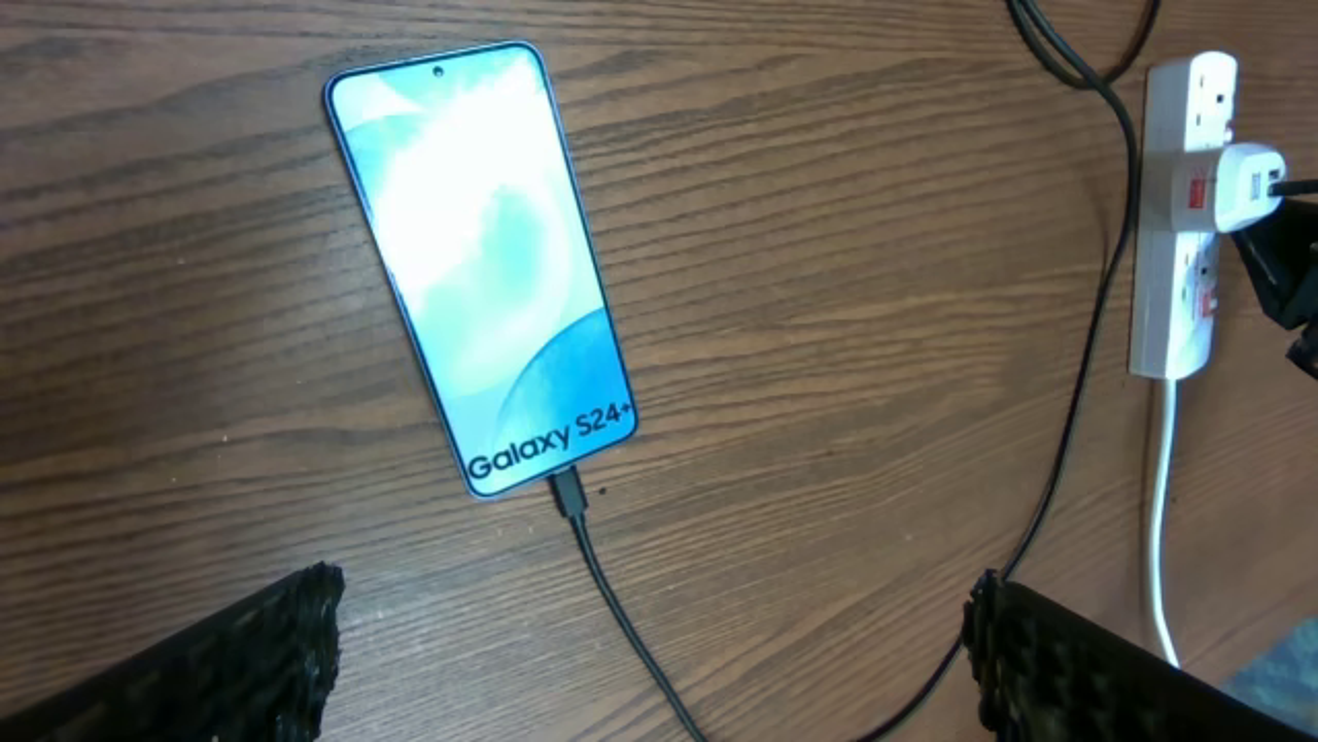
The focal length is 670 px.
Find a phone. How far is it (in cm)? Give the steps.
Location: (445, 116)
Edge pixels: (425, 58), (572, 463)
Size in pixels = sqrt((572 - 425)**2 + (463 - 58)**2) = 431 px
Actual size ~ 15.6 cm
Depth = focal length * actual size / size in pixels = 670 * 15.6 / 431 = 24.3 cm
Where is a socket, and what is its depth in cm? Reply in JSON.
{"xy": [1191, 83], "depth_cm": 39.9}
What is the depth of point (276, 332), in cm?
22.4
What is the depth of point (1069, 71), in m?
0.38
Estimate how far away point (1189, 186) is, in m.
0.40
